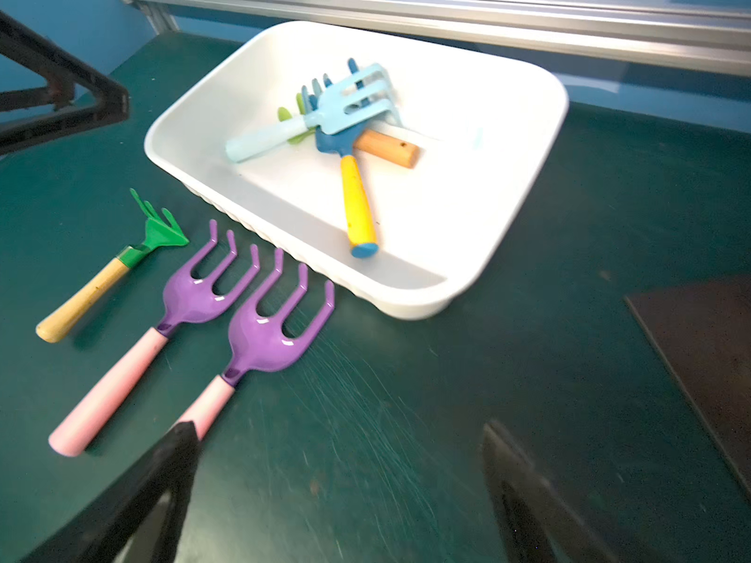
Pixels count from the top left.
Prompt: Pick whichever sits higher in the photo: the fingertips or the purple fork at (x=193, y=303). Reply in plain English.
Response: In the photo, the purple fork at (x=193, y=303) appears higher than the fingertips.

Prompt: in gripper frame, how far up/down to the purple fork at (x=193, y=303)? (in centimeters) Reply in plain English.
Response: The up/down offset of the purple fork at (x=193, y=303) from the tool axis, in the end effector's frame, is 7.3 cm down.

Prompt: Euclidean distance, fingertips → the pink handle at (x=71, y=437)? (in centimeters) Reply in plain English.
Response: Something like 26.1 cm.

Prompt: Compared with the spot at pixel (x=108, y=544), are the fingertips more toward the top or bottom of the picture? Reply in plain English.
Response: The fingertips are closer to the top edge than the spot at pixel (x=108, y=544).

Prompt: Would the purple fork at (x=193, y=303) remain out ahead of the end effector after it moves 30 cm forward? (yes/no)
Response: No

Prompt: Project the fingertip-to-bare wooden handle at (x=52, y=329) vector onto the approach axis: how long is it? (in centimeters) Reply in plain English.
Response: The bare wooden handle at (x=52, y=329) is 17.5 cm ahead.

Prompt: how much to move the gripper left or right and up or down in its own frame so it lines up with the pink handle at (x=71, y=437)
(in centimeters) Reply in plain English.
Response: The sideways and vertical offset from the gripper's axis to the pink handle at (x=71, y=437) is 20.3 cm to the left and 13.0 cm down.

